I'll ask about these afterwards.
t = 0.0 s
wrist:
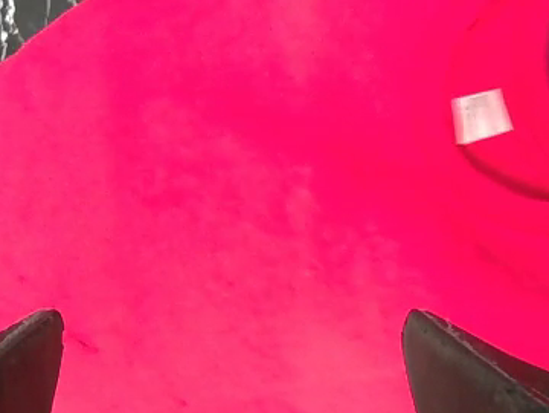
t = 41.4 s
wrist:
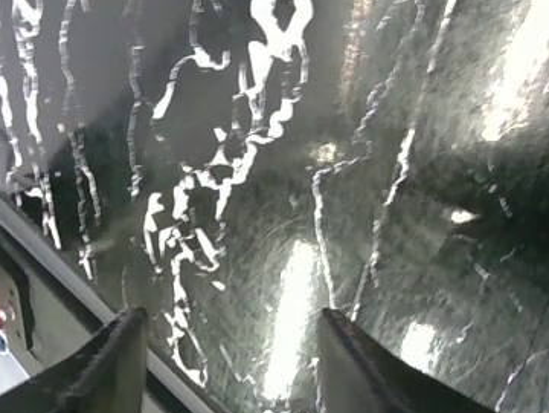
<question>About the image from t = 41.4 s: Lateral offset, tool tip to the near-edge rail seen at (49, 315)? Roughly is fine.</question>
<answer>left: 0.12 m</answer>
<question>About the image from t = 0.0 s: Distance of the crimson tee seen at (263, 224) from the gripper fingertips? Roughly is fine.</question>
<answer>about 0.26 m</answer>
